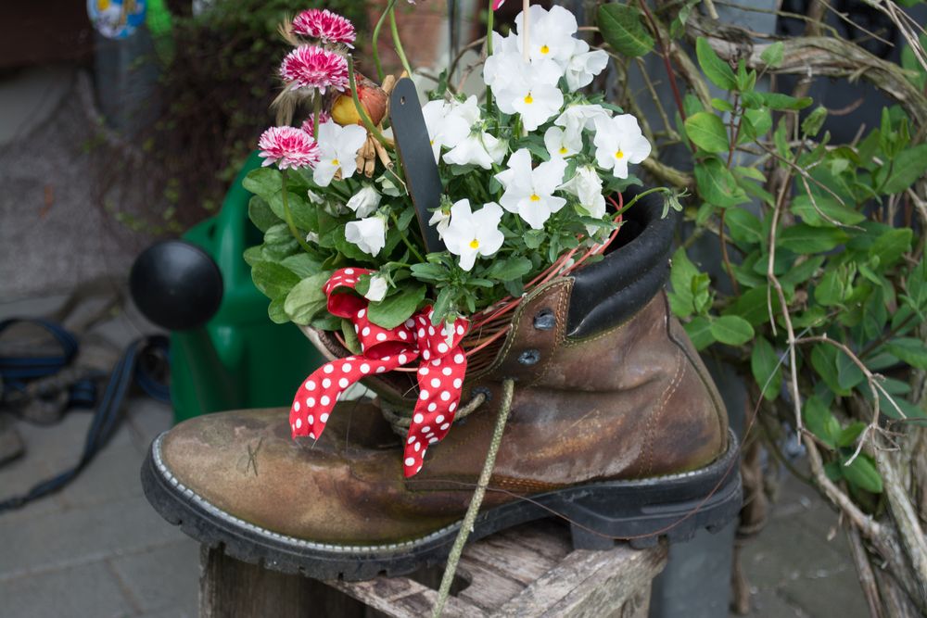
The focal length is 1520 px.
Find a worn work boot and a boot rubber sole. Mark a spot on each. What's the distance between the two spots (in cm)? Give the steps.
Worn work boot: at (554, 450), depth: about 77.2 cm
Boot rubber sole: at (406, 557), depth: about 77.5 cm
Offset in the image plane: about 9.3 cm
Depth offset = 77.5 - 77.2 = 0.3 cm
Total distance = sqrt(offset in the image plane^2 + depth offset^2) = sqrt(9.3^2 + 0.3^2) = 9.3 cm
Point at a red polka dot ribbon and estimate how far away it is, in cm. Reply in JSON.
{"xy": [387, 359], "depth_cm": 71.7}
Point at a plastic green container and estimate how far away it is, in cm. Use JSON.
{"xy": [235, 329], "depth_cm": 110.3}
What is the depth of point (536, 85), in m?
0.695
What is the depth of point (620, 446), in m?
0.784
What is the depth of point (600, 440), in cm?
77.8
